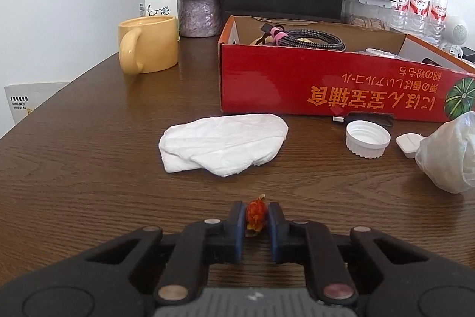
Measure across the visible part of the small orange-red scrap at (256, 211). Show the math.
True size ≈ 2.2 cm
Endpoints: (256, 198), (256, 235)
Size in pixels = 235 − 198 = 37 px
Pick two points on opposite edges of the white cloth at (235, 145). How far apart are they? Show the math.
True size ≈ 10.1 cm
Endpoints: (159, 152), (283, 141)
Size in pixels = √((283 − 159)² + (152 − 141)²) = 124 px
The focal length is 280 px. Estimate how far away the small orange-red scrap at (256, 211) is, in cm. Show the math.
Depth = focal length × true size ÷ size in pixels = 280 × 2.2 ÷ 37 = 16.6 cm
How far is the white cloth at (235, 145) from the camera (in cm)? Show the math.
Depth = focal length × true size ÷ size in pixels = 280 × 10.1 ÷ 124 = 22.8 cm
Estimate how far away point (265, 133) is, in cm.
23.4
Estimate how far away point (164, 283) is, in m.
0.061
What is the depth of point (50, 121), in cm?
27.2
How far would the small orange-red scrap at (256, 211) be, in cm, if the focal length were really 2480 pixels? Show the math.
Depth = focal length × true size ÷ size in pixels = 2480 × 2.2 ÷ 37 = 147.5 cm
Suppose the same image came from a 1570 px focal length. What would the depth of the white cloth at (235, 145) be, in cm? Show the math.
Depth = focal length × true size ÷ size in pixels = 1570 × 10.1 ÷ 124 = 127.9 cm
